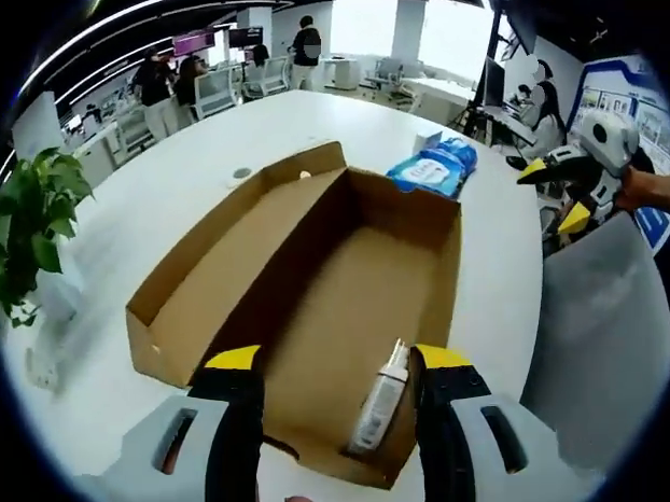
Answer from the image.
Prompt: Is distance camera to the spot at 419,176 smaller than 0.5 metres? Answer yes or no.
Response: yes

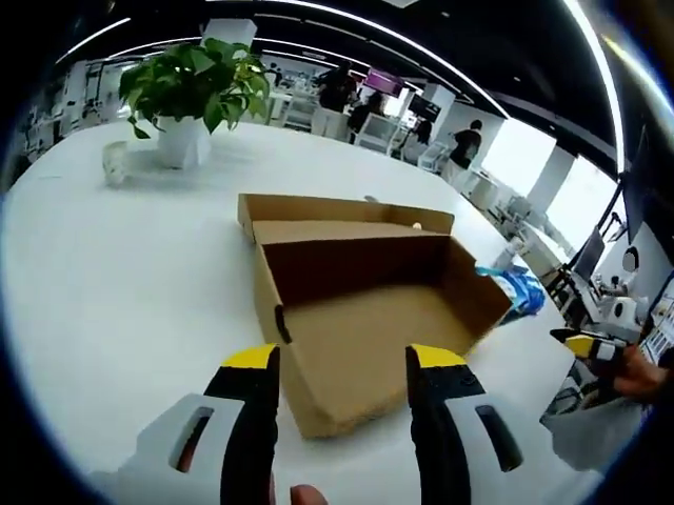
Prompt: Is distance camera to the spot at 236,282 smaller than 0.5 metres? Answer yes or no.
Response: yes

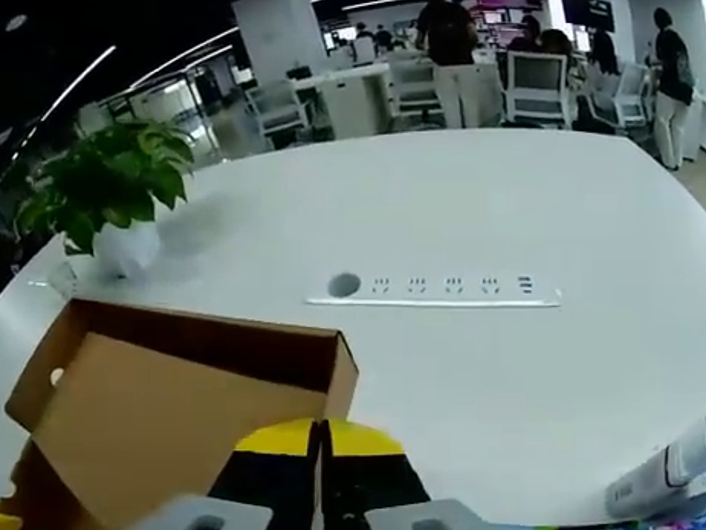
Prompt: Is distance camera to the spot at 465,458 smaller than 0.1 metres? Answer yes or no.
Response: no

